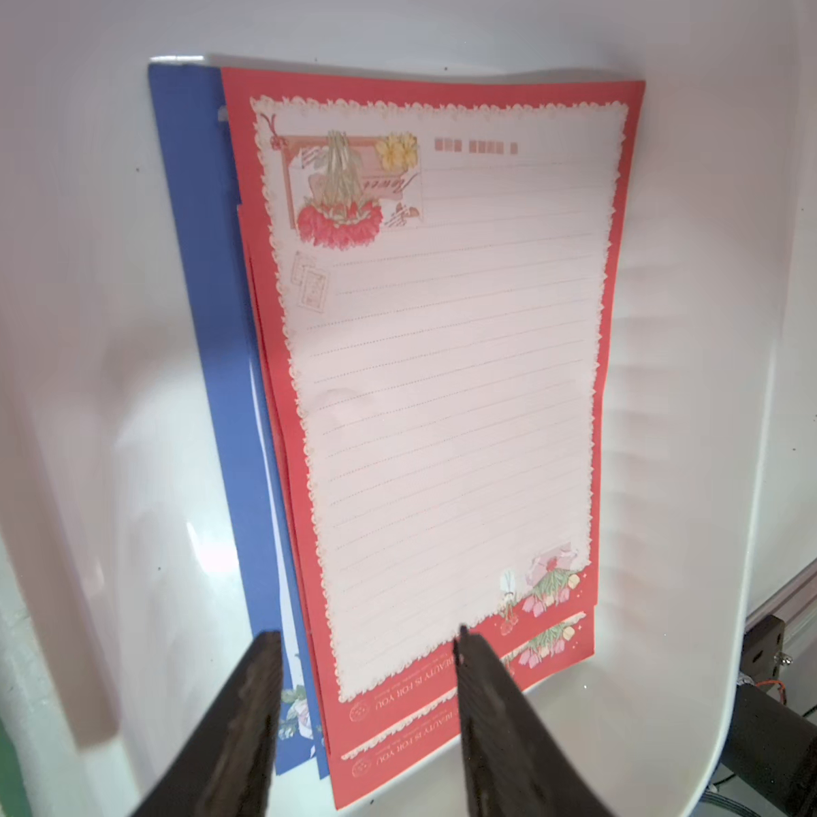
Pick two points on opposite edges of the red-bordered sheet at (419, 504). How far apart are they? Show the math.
Real size ≈ 28.6 cm
Edge pixels: (411, 765), (433, 83)
Size in the image = sqrt((433 - 411)^2 + (765 - 83)^2) = 682 px
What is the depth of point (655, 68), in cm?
18.0
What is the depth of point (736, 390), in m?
0.196
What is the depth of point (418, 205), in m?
0.172
